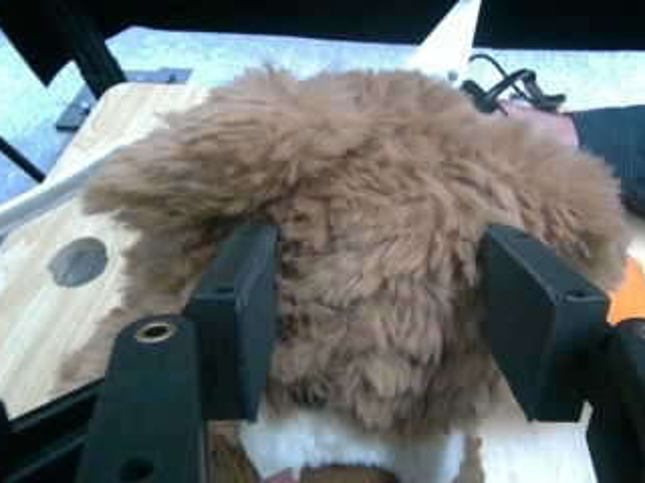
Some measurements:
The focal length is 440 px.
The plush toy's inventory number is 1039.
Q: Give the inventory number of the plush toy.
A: 1039
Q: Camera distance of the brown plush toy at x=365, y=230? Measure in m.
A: 0.104 meters
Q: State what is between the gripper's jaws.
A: A fluffy brown plush toy
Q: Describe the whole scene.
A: A fluffy brown plush toy with a white patch sits on a light wooden surface, between two black gripper jaws. A person's hand and dark sleeve are visible at the upper right, near a black strap or cable. The floor behind is a pale bluish grey.
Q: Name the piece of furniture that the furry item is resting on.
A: A light wooden table
